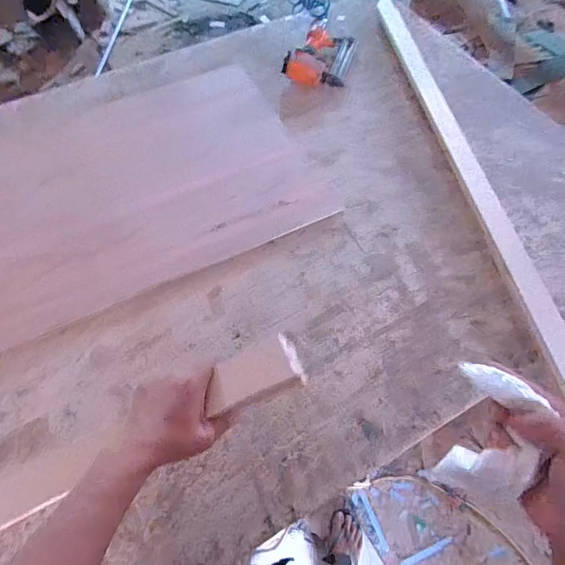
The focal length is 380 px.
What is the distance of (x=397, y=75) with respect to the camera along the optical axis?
1.04 meters

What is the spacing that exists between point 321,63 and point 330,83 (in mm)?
53

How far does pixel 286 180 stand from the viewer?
86.7 centimetres

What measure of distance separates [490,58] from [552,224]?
76.44 inches

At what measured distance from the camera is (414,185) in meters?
0.88

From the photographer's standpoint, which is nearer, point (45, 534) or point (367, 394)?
point (45, 534)

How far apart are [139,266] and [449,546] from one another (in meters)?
1.26

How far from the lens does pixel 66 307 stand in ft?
2.32

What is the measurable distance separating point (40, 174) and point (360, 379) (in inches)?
33.40

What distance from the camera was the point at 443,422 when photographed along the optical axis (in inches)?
24.78

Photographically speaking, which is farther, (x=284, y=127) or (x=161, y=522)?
(x=284, y=127)

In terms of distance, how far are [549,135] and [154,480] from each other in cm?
109.4

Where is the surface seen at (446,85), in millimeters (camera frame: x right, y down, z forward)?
(444, -531, 1029)

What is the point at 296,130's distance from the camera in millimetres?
959

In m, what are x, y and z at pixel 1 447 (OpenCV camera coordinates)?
(-0.450, 0.264, 0.609)

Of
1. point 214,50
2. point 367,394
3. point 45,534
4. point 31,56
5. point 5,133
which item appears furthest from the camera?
point 31,56

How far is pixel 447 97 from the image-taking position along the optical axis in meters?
1.00

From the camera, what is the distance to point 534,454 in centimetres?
34.4

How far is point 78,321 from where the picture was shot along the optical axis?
2.300 ft

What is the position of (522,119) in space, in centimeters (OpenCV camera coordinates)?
(59.5, -40.4, 94.4)

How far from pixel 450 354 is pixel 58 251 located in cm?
77.5

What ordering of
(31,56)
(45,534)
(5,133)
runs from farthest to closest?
1. (31,56)
2. (5,133)
3. (45,534)

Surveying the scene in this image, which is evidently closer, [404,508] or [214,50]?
[214,50]
